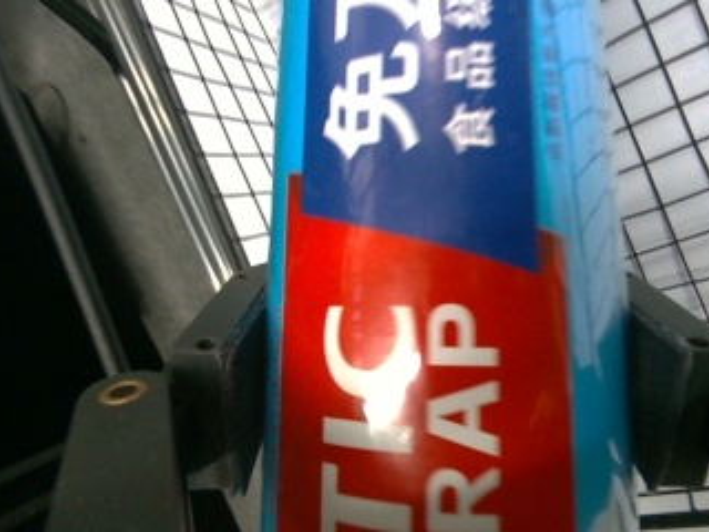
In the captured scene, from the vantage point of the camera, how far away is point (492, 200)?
6.1 centimetres

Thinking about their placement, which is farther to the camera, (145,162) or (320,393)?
(145,162)

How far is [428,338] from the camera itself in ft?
0.200

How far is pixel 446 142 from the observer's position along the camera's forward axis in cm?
6.2

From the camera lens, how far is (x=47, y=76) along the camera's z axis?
1247 mm

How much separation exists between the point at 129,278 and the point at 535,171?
51.49 inches

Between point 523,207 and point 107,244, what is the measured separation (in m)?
1.355

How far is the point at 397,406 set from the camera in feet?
0.202

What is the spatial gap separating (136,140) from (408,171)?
1207 millimetres

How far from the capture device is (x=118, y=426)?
0.207 ft

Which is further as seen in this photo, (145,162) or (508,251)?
(145,162)

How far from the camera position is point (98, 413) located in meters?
0.065

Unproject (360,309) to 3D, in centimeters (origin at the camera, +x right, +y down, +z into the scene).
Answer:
(0.1, 0.6, 6.4)

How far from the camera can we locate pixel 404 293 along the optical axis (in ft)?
0.204

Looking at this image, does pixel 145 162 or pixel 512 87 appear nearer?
pixel 512 87

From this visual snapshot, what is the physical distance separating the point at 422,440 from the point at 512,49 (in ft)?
0.171

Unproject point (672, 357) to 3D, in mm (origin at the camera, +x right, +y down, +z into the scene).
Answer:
(48, 14, 69)

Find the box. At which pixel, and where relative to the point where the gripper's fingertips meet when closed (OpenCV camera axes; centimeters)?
[430, 278], offset (-0.6, -0.6, -5.1)
